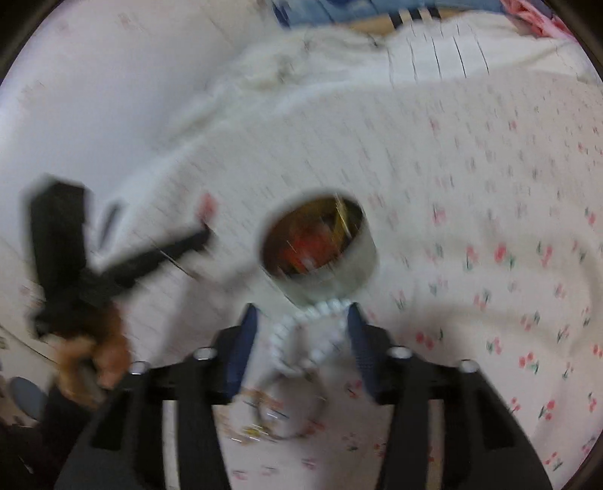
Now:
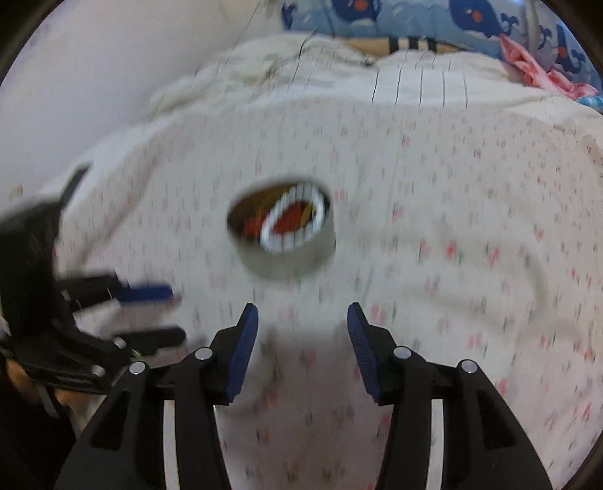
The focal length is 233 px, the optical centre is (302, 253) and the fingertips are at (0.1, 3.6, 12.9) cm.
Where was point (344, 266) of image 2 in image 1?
[387, 284]
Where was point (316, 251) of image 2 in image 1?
[355, 269]
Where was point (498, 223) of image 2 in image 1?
[548, 211]
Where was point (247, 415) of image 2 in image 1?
[295, 442]
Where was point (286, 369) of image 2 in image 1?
[332, 398]
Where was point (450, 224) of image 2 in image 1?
[497, 220]
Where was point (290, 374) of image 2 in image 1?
[335, 404]
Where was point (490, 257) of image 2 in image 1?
[543, 255]
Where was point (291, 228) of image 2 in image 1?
[328, 245]
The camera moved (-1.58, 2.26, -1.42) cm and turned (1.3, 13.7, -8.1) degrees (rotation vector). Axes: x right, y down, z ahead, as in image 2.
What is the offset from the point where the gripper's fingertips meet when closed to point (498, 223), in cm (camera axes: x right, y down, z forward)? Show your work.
Same point in image 1: (548, 211)
Lens distortion: too large to triangulate
Estimated depth ≈ 16.1 cm
Right of the camera ≈ 18.6 cm
Down from the camera ≈ -2.8 cm
From the fingertips = (right, down, depth) - fingertips = (18.6, -2.8, 16.1) - (0.1, 3.6, 12.9) = (18.5, -6.4, 3.2) cm
Between the fingers? no
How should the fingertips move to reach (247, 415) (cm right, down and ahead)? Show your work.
Same point in image 1: (295, 442)
Lens distortion: large, but it mostly cancels out here
Without the rotation = (295, 442) rotated by (-1.3, -13.7, 8.1) degrees = (208, 454)
Parallax in x = 208 - 247 = -39 px
Pixels from centre = 208 - 302 = -94 px
Depth = (focal length · move right - pixels from centre · move ahead) / parallax = (233 · (-1.58) - (-94) · (-1.42)) / (-39) = (-368.14 - 133.48) / (-39) = -501.62 / (-39) = 12.9 cm
Right of the camera ≈ -3.8 cm
Down from the camera ≈ 11.3 cm
From the fingertips = (right, down, depth) - fingertips = (-3.8, 11.3, 12.9) - (0.1, 3.6, 12.9) = (-3.9, 7.7, 0.0) cm
Between the fingers? no
